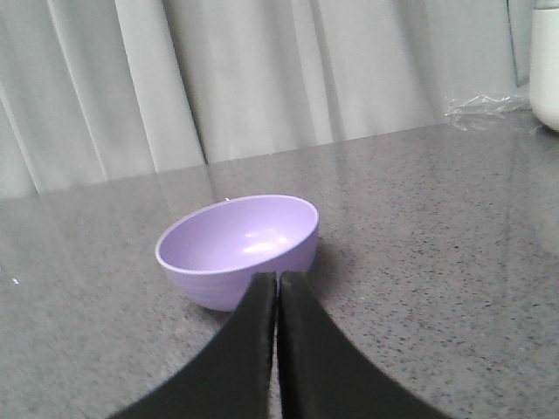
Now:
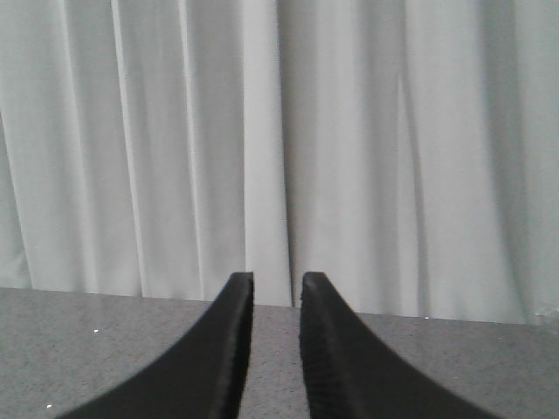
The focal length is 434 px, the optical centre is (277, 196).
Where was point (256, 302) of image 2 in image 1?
[166, 168]
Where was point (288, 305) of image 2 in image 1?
[200, 163]
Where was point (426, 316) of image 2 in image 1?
[341, 139]
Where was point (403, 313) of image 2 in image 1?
[318, 142]
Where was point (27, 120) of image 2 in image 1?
out of view
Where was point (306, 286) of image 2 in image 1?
on the gripper
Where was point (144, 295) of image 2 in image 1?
[39, 190]
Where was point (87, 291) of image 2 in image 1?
out of view
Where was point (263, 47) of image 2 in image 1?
out of view
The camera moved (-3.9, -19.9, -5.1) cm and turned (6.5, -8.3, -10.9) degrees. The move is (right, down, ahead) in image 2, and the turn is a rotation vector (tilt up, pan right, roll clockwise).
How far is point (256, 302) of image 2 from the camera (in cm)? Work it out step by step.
Match in image 1: (166, 168)
Lens distortion: small
Corrected for the turn = (166, 168) rotated by (-6.5, 8.3, 10.9) degrees = (233, 203)
Disparity in y = 203 - 302 = -99 px
Pixels from centre = 203 - 196 = 7 px
Depth = (focal length * move down - pixels from centre * move ahead) / disparity = (434 * (-19.9) - 7 * (-5.1)) / (-99) = (-8636.6 - (-35.7)) / (-99) = -8600.9 / (-99) = 86.9 cm
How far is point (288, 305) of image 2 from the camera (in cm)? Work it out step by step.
Match in image 1: (200, 163)
Lens distortion: small
Corrected for the turn = (200, 163) rotated by (-6.5, 8.3, 10.9) degrees = (266, 204)
Disparity in y = 204 - 305 = -101 px
Pixels from centre = 204 - 196 = 8 px
Depth = (focal length * move down - pixels from centre * move ahead) / disparity = (434 * (-19.9) - 8 * (-5.1)) / (-101) = (-8636.6 - (-40.8)) / (-101) = -8595.8 / (-101) = 85.1 cm
